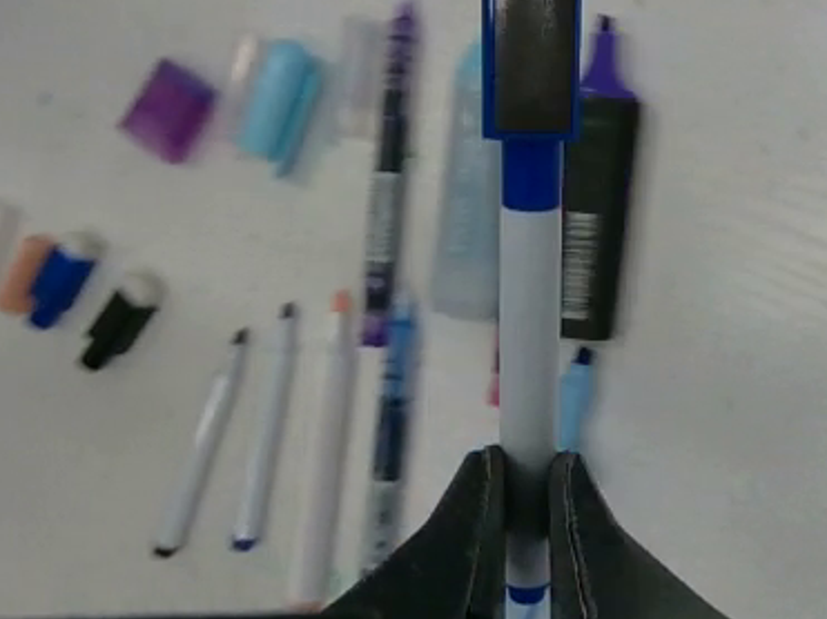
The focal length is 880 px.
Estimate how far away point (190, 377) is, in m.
0.316
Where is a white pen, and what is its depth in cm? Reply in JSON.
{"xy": [228, 379], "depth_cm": 30.9}
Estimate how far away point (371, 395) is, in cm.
29.5
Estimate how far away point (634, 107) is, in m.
0.260
